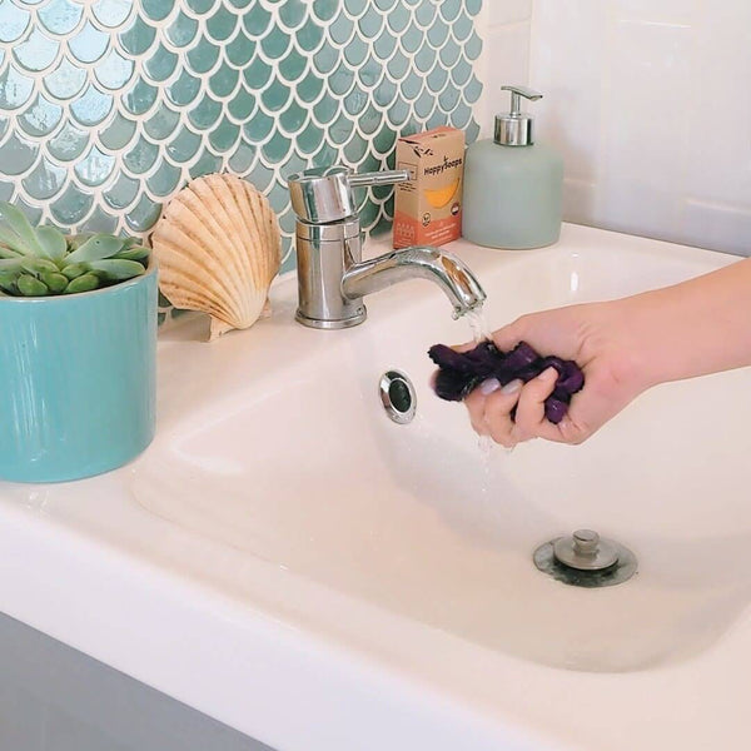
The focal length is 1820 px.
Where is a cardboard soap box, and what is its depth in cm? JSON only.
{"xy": [429, 188], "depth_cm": 161.2}
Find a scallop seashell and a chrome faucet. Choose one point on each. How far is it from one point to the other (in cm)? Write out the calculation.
Scallop seashell: pixel (218, 250), depth ~ 138.7 cm
Chrome faucet: pixel (344, 247), depth ~ 143.9 cm
Gap in the image plane ~ 9.6 cm
Depth gap = 143.9 - 138.7 = 5.2 cm
Distance = sqrt(gap in the image plane**2 + depth gap**2) = sqrt(9.6**2 + 5.2**2) = 10.9 cm
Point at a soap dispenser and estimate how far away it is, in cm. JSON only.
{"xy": [512, 184], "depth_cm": 162.3}
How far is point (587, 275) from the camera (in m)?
1.66
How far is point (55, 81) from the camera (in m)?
1.30
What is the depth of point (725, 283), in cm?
124.3
